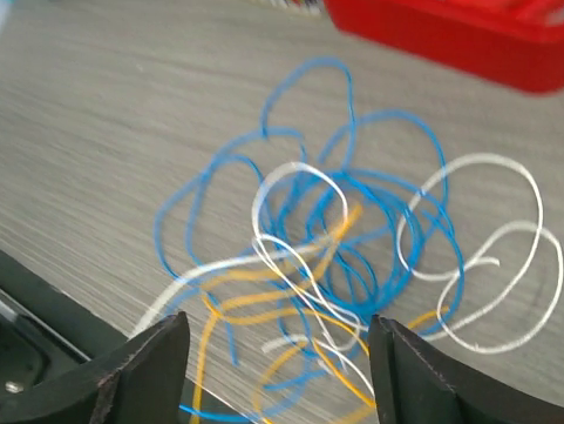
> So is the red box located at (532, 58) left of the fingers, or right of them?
right
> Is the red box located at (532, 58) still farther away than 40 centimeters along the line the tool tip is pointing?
No
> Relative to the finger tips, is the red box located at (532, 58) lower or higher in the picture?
Higher
